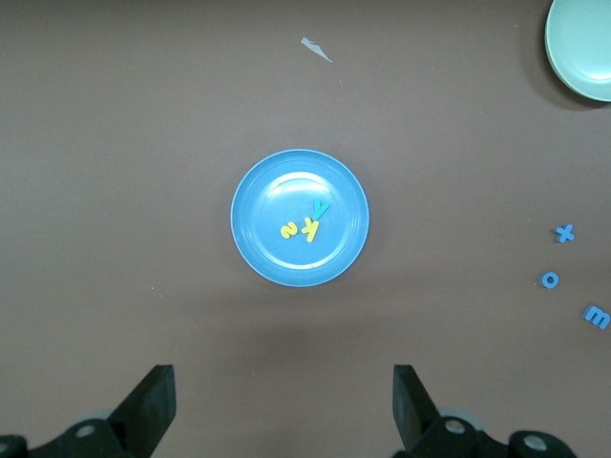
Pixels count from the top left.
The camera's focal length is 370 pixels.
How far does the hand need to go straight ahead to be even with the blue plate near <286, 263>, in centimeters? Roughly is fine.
39

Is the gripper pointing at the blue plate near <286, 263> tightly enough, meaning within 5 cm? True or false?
True

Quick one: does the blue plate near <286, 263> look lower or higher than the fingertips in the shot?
Higher

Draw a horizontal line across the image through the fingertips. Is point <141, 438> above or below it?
Below

